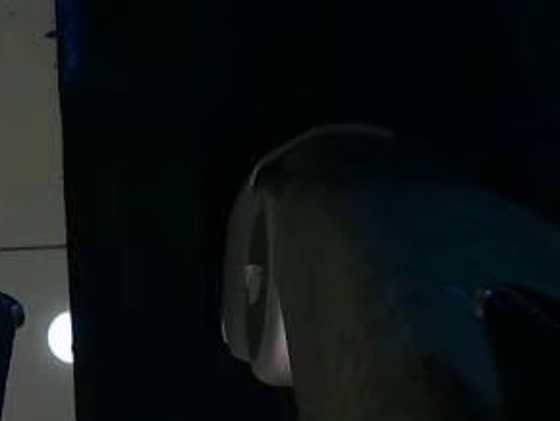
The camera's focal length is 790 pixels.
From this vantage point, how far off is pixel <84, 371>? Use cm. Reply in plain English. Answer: The distance from the camera to pixel <84, 371> is 61.3 centimetres.
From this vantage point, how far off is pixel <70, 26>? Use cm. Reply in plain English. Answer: The distance from the camera to pixel <70, 26> is 57.6 centimetres.
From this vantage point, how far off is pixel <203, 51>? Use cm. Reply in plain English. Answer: The distance from the camera to pixel <203, 51> is 59.2 centimetres.
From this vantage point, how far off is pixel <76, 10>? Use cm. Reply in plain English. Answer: The distance from the camera to pixel <76, 10> is 57.4 centimetres.
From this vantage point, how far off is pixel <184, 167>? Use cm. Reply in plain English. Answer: The distance from the camera to pixel <184, 167> is 60.2 centimetres.
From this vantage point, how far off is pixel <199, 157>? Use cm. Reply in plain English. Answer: The distance from the camera to pixel <199, 157> is 60.2 centimetres.
